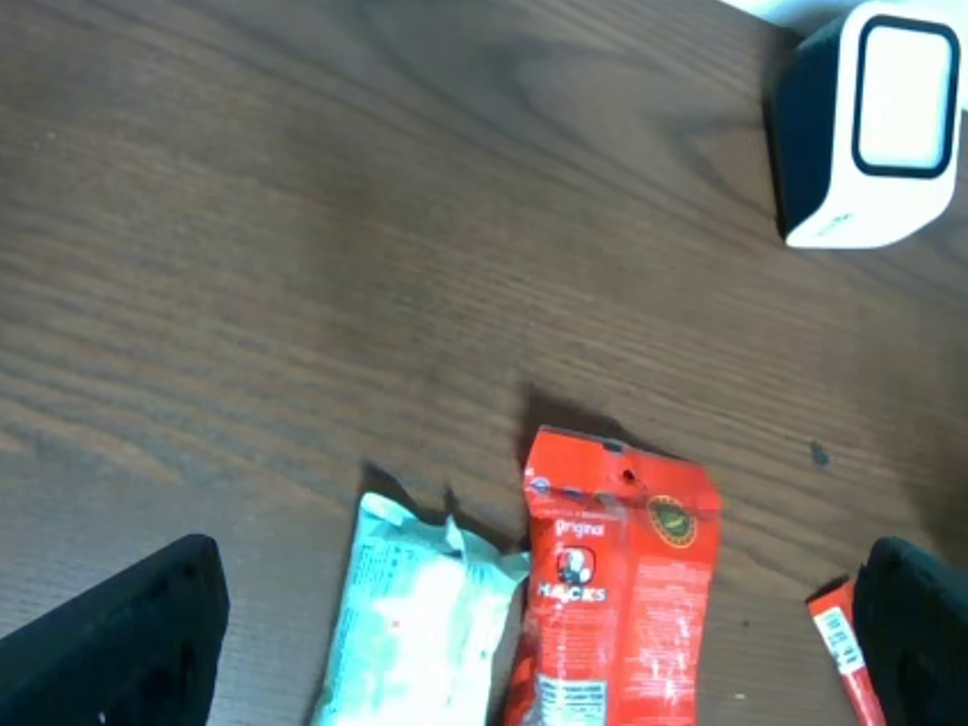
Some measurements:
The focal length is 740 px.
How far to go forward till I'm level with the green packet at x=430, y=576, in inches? 6.5 in
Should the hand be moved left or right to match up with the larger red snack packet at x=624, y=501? right
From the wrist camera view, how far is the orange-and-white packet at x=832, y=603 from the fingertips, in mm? 379 mm
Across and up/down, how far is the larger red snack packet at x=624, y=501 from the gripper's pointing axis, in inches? right by 1.7 in, down by 6.4 in
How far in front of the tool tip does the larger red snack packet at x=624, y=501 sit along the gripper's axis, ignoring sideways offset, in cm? 20.8 cm
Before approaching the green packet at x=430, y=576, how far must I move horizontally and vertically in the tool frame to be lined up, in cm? left by 4.5 cm, down by 16.8 cm
